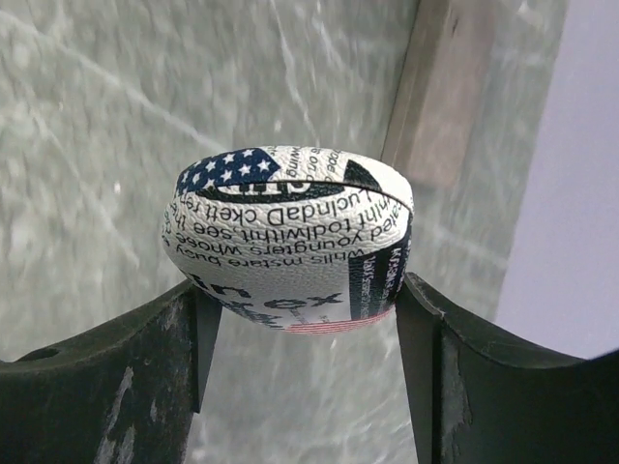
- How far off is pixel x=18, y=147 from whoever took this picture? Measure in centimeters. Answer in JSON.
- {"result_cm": 20.5}
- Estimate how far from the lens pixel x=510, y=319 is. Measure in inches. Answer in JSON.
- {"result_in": 20.4}
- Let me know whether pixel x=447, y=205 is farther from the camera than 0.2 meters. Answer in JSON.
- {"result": true}
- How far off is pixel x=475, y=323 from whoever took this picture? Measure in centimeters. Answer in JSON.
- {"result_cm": 9.3}
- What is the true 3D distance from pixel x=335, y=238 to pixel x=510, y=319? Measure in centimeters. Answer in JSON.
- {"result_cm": 50.0}
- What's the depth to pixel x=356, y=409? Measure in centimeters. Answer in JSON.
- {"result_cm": 40.7}
